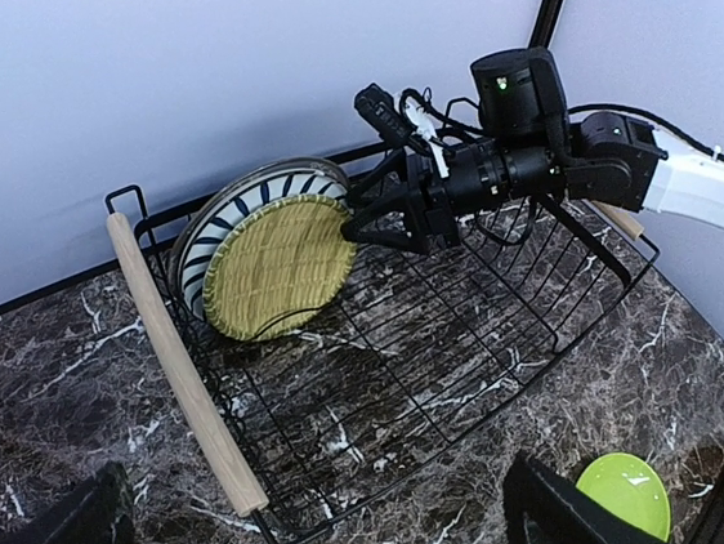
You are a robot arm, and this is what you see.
Question: Checking alignment with the plate at pixel (302,175): does the arm go left or right?
Answer: Left

Question: The gripper tips — how far from the rack at pixel (336,409)?
Answer: About 367 mm

Question: Sideways move to line up with the wooden handle at pixel (231,467), please.
Answer: Left: 43 mm

